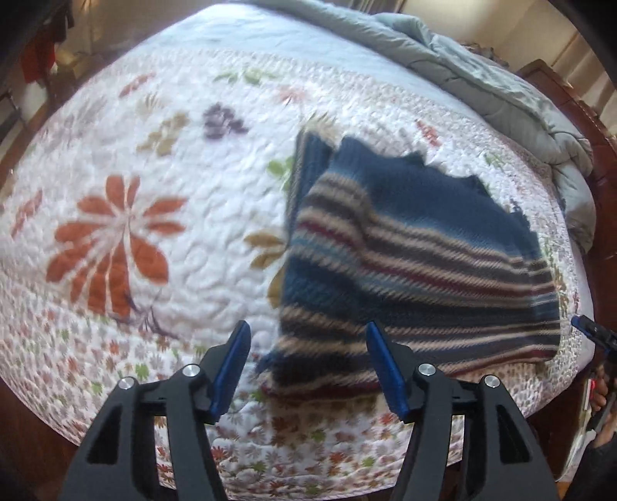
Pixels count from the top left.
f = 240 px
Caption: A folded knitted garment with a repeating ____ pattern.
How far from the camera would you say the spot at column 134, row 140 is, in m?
0.214
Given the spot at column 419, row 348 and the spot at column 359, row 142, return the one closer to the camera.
spot at column 419, row 348
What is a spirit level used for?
It is used to check whether a surface is perfectly horizontal or vertical.
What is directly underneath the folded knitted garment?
A floral quilt
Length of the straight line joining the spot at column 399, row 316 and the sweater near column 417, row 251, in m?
0.065
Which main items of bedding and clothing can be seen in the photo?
Quilt, duvet, striped knitwear
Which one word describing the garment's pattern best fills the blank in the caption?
Striped
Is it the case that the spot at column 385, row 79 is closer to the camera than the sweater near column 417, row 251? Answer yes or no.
no
